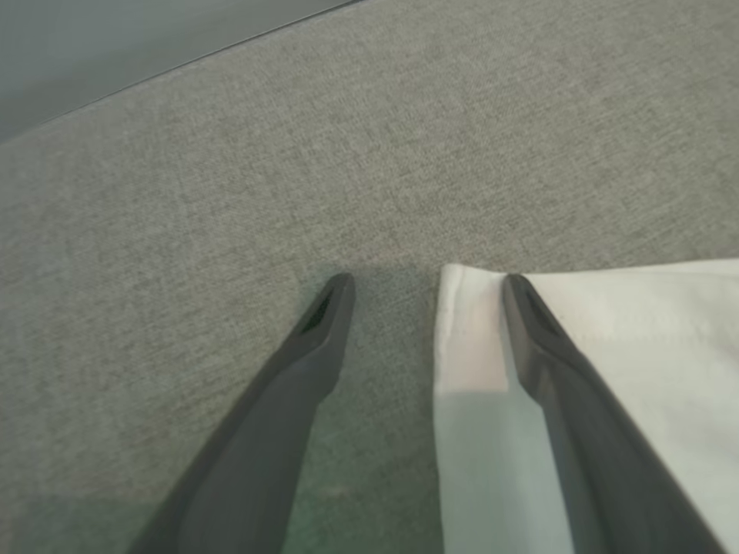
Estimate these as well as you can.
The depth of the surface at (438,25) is 0.124 m.
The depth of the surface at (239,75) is 0.124 m.
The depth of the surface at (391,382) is 0.098 m.
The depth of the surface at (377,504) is 0.093 m.
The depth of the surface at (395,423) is 0.096 m.
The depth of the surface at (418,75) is 0.118 m.
